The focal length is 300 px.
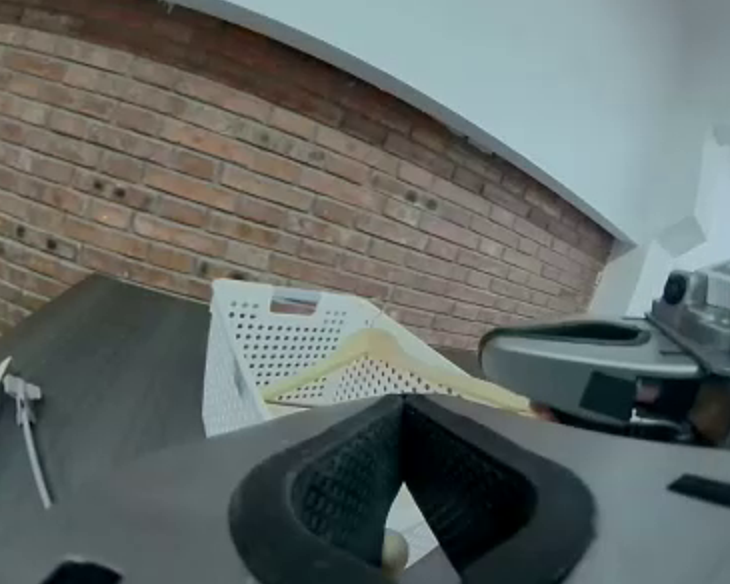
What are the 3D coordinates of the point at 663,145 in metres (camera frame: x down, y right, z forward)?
(-0.645, 1.385, 0.905)

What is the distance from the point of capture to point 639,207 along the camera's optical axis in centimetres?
99.0

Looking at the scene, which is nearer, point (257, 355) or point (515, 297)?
point (257, 355)

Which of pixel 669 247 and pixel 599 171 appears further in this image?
pixel 669 247

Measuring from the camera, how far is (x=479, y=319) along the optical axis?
1068 mm

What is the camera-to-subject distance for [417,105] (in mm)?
673

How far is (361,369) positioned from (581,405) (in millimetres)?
418

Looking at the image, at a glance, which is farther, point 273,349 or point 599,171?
point 599,171

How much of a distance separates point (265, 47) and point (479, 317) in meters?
1.075

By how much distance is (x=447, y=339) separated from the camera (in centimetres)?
105.0

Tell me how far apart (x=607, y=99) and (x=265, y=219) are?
1.229 meters

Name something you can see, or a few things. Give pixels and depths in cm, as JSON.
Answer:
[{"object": "basket", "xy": [259, 337], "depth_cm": 44.6}]

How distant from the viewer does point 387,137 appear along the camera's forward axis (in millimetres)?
748

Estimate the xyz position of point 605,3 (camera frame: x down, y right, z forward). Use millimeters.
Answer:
(-1048, 871, 593)

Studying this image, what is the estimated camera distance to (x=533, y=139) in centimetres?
72.7

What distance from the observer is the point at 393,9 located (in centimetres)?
50.9

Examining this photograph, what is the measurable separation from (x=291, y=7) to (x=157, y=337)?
726 mm

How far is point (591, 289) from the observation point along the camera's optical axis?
125.4 cm
